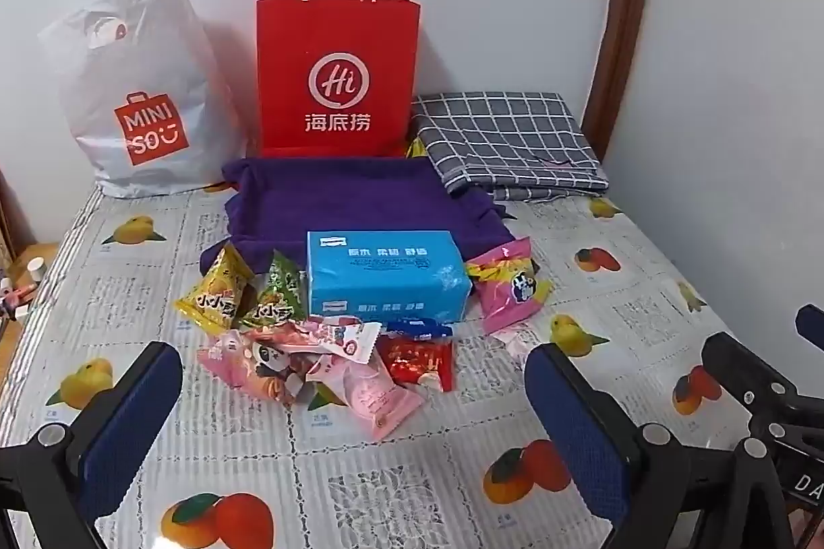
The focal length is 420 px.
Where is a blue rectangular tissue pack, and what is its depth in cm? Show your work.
Pixel: (369, 275)
Opposite edges: (309, 276), (466, 276)
Apparent span = 466 − 309 = 157 px
Real span ≈ 14.9 cm
Depth = focal length × real span / apparent span = 420 × 14.9 / 157 = 39.9 cm
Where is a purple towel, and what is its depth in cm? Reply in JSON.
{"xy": [284, 199], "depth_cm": 57.3}
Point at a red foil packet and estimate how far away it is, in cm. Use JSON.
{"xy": [426, 364], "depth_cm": 34.2}
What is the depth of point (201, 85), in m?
0.49
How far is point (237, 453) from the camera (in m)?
0.28
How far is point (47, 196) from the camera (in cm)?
66.4
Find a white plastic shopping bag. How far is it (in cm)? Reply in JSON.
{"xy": [141, 87], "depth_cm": 45.9}
